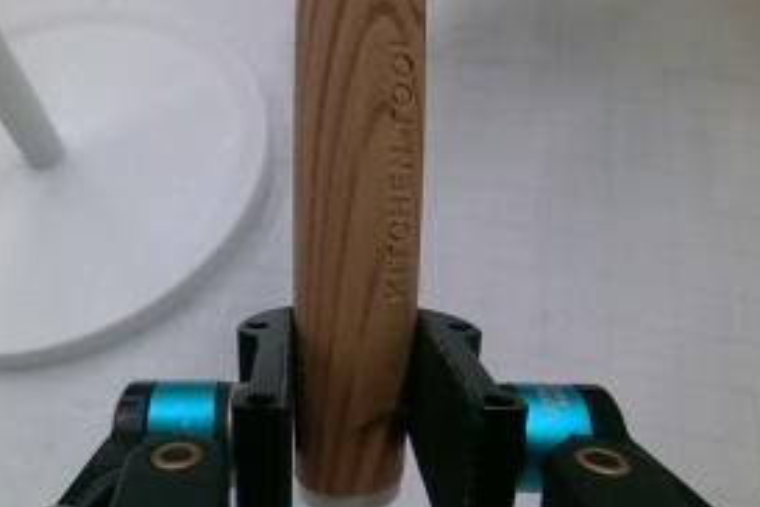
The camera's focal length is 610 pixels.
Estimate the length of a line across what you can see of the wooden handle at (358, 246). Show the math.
Actual size ≈ 1.9 cm
Endpoints: (296, 246), (418, 246)
Apparent size = 418 - 296 = 122 px
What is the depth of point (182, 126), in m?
0.280
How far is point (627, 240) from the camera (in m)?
0.243
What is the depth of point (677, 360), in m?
0.218
